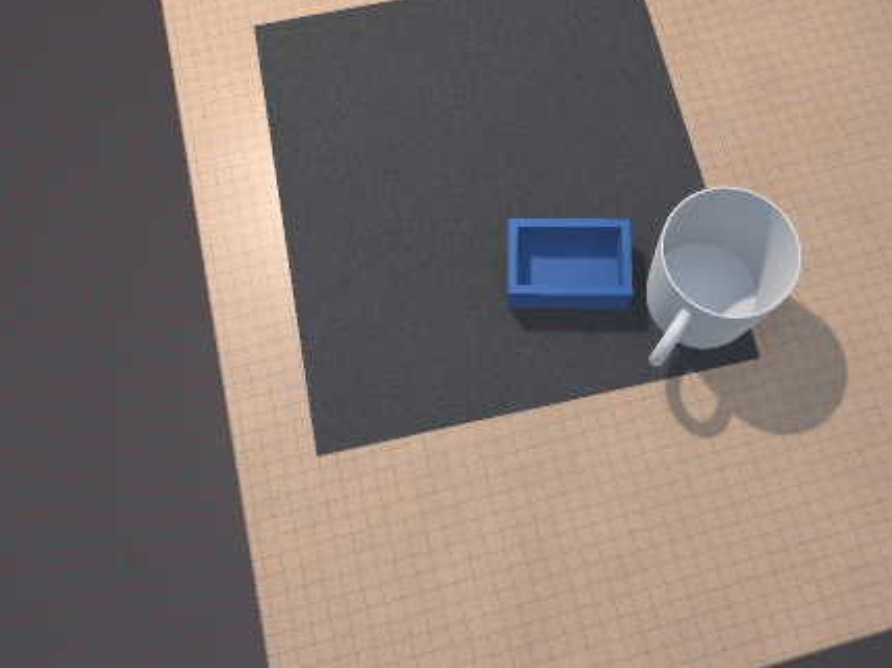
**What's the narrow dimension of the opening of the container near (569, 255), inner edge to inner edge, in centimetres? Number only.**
4.7

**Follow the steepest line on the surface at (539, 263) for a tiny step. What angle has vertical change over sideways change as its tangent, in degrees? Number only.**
0

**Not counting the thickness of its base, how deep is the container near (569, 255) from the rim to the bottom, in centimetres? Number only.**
3.0

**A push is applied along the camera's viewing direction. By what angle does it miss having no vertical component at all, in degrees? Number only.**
74

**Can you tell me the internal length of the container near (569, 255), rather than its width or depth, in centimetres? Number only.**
7.9

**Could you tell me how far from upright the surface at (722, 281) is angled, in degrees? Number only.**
90

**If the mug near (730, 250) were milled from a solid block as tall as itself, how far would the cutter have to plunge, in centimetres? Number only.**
9.3

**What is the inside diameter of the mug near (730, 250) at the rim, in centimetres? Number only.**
9.1

